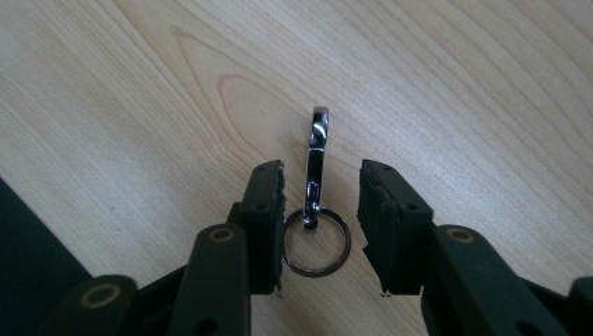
[request] Estimate the real-world distance between the spot at (148, 90) and the spot at (329, 65).
1: 4.6 centimetres 2: 1.5 centimetres 3: 2.6 centimetres 4: 8.0 centimetres
[reply] 4
[request] The spot at (327, 147) is how far from the camera?
1: 8.8 centimetres 2: 6.0 centimetres 3: 13.0 centimetres
[reply] 3
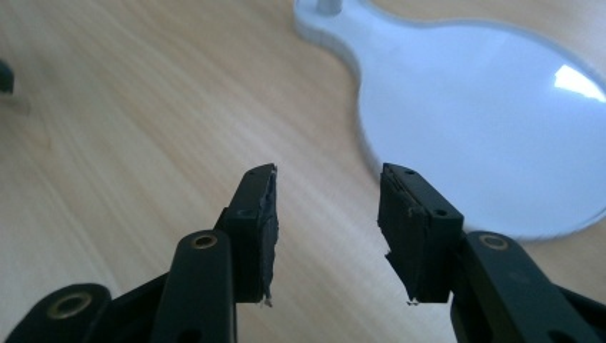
[request] Estimate the real-world distance between the spot at (350, 63) and the spot at (395, 109).
1: 5.6 centimetres 2: 9.9 centimetres 3: 17.3 centimetres 4: 30.3 centimetres
[reply] 1
[request] The spot at (395, 109) is how far from the camera?
1: 13.7 centimetres 2: 20.6 centimetres 3: 6.1 centimetres 4: 9.1 centimetres
[reply] 2
